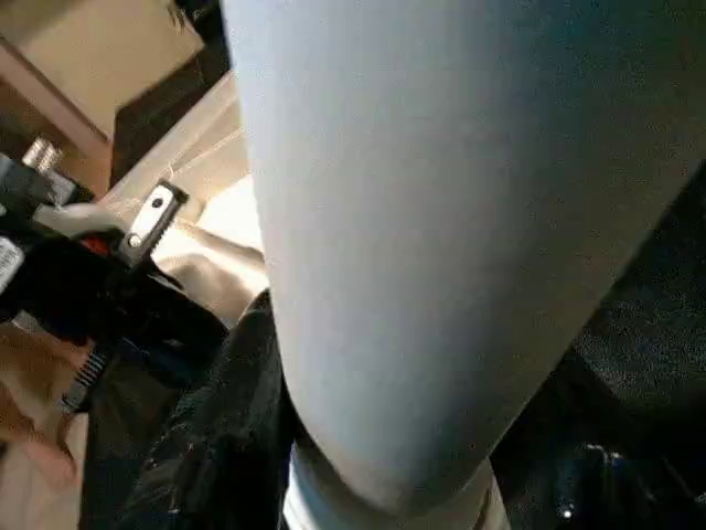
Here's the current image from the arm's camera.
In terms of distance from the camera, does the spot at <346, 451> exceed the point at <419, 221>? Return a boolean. True
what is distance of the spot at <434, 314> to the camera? 5.2 centimetres.
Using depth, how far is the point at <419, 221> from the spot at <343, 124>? 1.2 centimetres.
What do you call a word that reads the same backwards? A palindrome
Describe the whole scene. A big, smooth, pale tapered object fills much of the view, with dark areas on both sides. On the left there is black equipment with metal parts, and what looks like bare skin in the lower left corner. Behind it is a brightly lit, cream-coloured area.
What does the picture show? A large, smooth, pale grey-white object seen very close up, with black equipment and shiny black material around it.
